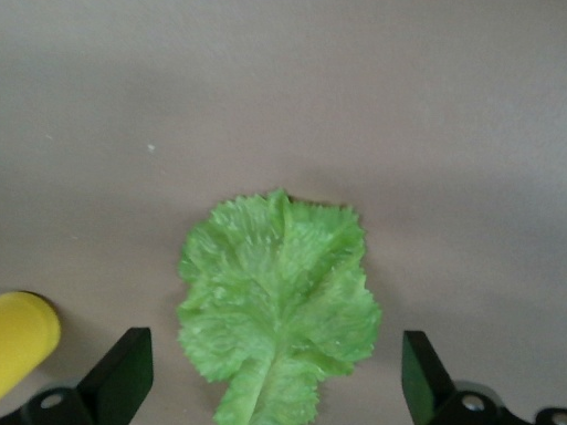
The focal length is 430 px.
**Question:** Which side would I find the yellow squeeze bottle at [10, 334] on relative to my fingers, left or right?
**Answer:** My answer: left.

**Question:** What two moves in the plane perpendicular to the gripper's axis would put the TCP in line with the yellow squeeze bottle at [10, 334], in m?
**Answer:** You'd move 0.150 meters left and 0.029 meters down.

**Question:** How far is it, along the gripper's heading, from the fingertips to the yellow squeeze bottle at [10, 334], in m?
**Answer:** Approx. 0.063 meters.

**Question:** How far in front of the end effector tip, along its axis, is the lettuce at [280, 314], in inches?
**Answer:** The lettuce at [280, 314]: 3.1 inches.

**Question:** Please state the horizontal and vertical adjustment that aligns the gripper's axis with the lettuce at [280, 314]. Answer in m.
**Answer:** Shift 0.005 meters left and 0.024 meters down.

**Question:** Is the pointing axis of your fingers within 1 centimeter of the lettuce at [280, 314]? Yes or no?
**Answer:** No

